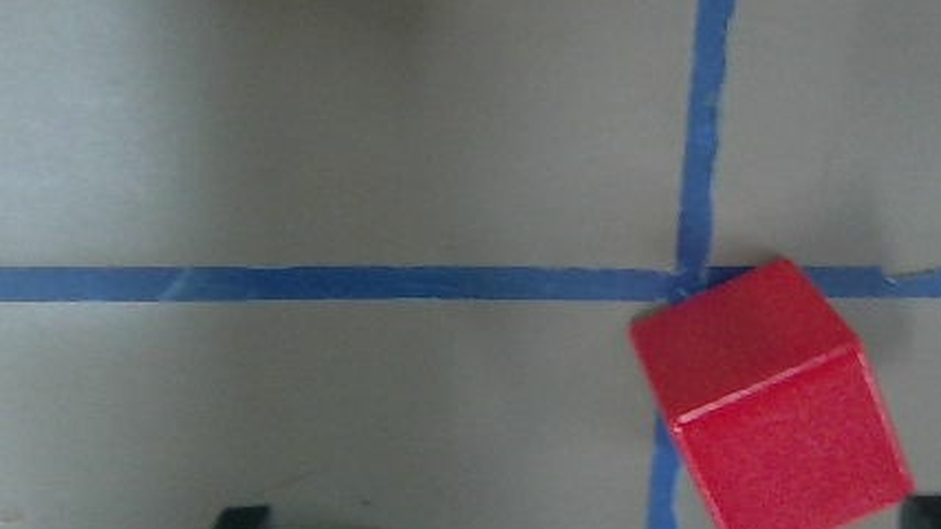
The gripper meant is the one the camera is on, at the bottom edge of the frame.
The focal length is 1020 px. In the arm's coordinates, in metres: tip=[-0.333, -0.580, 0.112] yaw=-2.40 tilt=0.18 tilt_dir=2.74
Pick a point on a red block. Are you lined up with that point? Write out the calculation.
Red block: at (761, 375)
Spot straight below the gripper: (513, 248)
Error right in the image ≈ 0.054 m
Error up in the image ≈ -0.018 m
Image right, in the arm's axes = (cos(yaw), sin(yaw)) = (cos(-2.40), sin(-2.40)) = (-0.737, -0.675)
Image up, in the arm's axes = (-sin(yaw), cos(yaw)) = (0.675, -0.737)
Move = error right × image right + error up × image up = 0.054 × (-0.737, -0.675) + (-0.018) × (0.675, -0.737) = (-0.052, -0.023) m
New position = tip + move = (-0.333, -0.580) + (-0.052, -0.023) = (-0.385, -0.603) m
Length of the move = √((-0.052)² + (-0.023)²) = 0.057 m
Lined up (within 0.02 m)? 0.057 ≥ 0.02, so no
